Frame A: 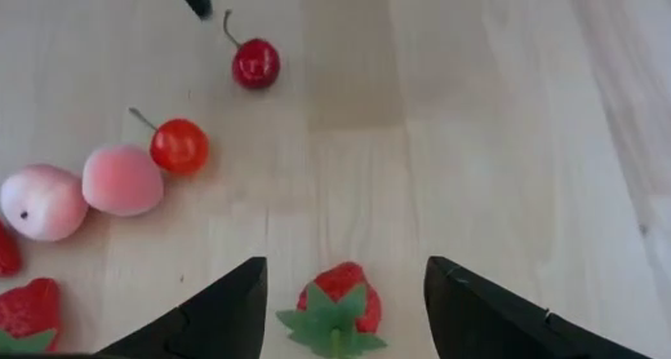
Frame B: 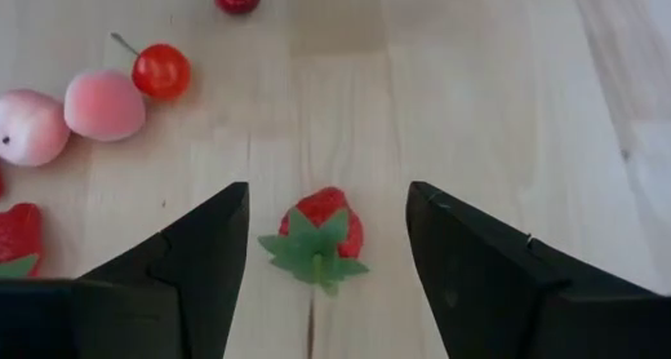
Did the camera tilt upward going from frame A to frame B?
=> no
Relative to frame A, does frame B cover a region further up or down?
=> down
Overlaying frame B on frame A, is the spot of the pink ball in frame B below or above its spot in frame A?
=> above
